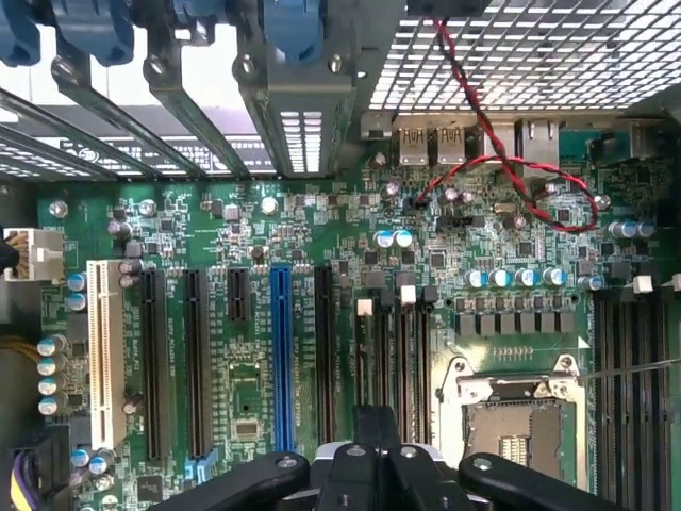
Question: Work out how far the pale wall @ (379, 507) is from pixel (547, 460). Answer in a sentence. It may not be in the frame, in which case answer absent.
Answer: absent

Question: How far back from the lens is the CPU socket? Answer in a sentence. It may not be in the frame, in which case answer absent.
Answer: From the viewpoint of this photo, the CPU socket is 0.211 meters away.

